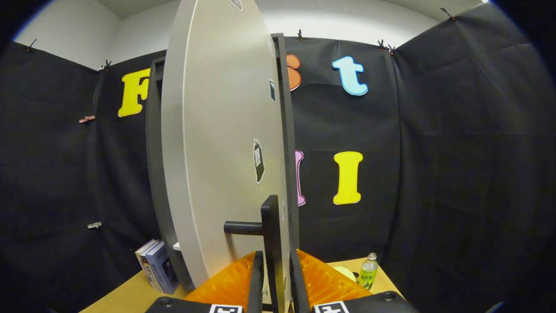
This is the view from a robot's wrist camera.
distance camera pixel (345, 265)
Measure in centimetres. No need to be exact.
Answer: 73 cm
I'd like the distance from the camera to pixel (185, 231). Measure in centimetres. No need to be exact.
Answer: 10 cm
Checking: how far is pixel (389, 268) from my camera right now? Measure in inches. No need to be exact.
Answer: 36 in
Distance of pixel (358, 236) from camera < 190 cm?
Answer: yes
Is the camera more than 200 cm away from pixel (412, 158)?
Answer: no
